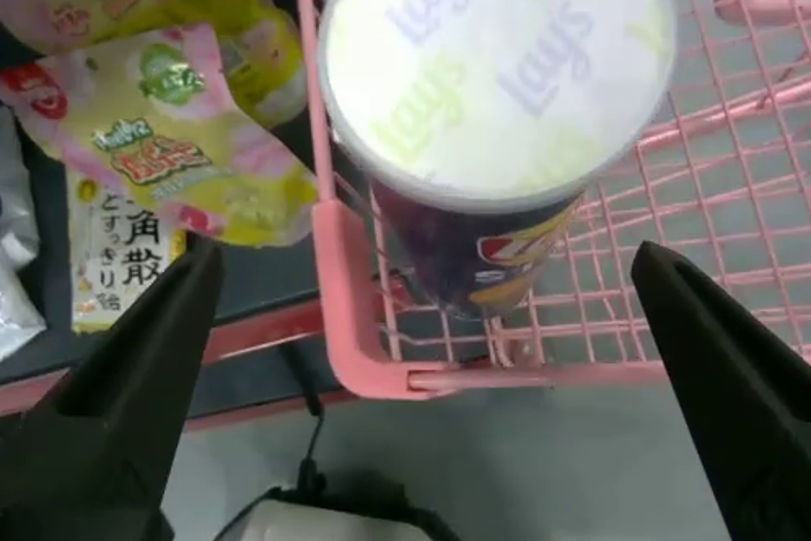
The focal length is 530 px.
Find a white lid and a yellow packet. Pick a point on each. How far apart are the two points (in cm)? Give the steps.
White lid: pixel (492, 82), depth ~ 9.6 cm
Yellow packet: pixel (62, 17), depth ~ 35.1 cm
Difference across the image ~ 27.2 cm
Depth difference = 35.1 - 9.6 = 25.5 cm
Straight-line distance = sqrt(difference across the image**2 + depth difference**2) = sqrt(27.2**2 + 25.5**2) = 37.3 cm
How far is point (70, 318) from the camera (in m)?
0.532
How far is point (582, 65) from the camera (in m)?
0.094
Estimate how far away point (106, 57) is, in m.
0.302
